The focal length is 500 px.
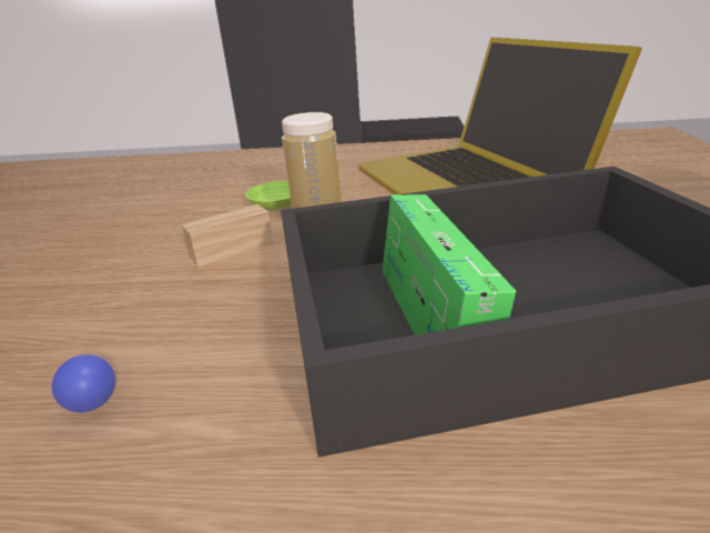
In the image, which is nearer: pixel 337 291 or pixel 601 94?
pixel 337 291

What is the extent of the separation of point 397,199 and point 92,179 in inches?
27.67

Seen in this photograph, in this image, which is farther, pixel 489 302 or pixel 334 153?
pixel 334 153

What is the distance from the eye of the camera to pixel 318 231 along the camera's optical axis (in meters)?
0.523

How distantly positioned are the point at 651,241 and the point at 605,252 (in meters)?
0.046

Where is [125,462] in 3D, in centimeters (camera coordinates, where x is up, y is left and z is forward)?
(-13.1, 15.4, 33.5)

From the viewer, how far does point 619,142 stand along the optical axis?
2.970 feet

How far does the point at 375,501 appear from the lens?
11.65 inches

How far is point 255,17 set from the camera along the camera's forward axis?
83.70 inches

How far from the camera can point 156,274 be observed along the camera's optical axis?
57.2cm

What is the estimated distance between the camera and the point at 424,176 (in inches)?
30.64

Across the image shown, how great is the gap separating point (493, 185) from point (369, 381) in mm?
313

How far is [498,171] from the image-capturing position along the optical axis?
2.525 ft

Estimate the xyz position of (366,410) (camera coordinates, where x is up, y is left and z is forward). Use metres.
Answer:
(-0.091, -0.007, 0.316)

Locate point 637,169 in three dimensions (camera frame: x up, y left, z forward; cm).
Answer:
(15.1, -43.8, 77.4)

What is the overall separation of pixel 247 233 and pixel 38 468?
0.329 metres

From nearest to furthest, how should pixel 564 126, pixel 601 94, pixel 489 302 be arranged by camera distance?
pixel 489 302
pixel 601 94
pixel 564 126

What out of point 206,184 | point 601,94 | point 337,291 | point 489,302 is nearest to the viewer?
point 489,302

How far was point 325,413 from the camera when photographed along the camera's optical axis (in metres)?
0.311

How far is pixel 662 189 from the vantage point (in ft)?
1.629

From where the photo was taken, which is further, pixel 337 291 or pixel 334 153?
pixel 334 153

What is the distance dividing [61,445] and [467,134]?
77.2cm

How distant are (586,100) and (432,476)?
1.845ft
